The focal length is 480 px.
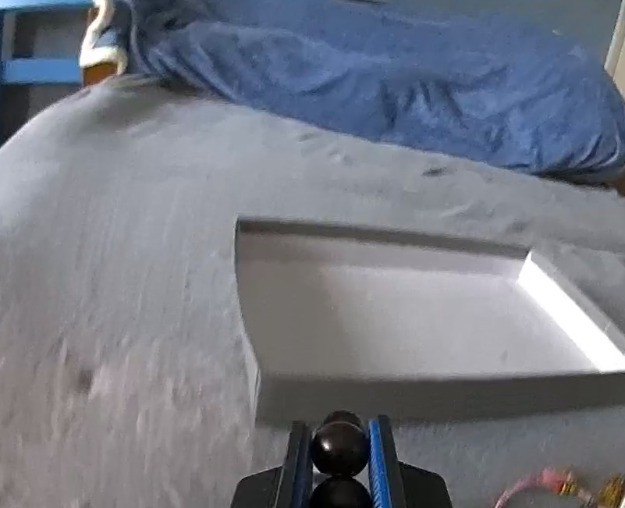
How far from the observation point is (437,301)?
1.267ft

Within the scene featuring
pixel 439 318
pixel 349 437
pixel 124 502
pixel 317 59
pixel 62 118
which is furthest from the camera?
pixel 317 59

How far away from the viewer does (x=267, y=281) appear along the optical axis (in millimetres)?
367

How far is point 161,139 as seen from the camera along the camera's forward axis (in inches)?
26.72

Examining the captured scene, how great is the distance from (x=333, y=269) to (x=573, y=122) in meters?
0.933

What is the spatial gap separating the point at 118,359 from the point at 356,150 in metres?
0.634

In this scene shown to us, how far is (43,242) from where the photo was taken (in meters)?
0.350

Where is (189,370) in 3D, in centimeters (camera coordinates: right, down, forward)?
(-7.2, 6.6, 26.7)

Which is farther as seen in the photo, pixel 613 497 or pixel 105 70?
pixel 105 70

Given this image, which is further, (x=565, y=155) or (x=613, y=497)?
(x=565, y=155)

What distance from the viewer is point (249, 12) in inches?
48.46

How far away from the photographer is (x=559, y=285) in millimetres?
407

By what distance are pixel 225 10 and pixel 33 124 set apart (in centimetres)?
82.9

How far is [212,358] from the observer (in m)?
0.280

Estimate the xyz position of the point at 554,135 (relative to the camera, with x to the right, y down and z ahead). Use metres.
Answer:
(0.570, -0.301, 1.029)

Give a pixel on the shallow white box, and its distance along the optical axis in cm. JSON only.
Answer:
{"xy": [577, 314], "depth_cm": 37.7}

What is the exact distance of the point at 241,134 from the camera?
0.784m

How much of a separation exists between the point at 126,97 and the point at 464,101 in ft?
2.553

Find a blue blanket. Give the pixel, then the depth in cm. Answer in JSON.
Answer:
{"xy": [382, 68], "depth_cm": 107.0}
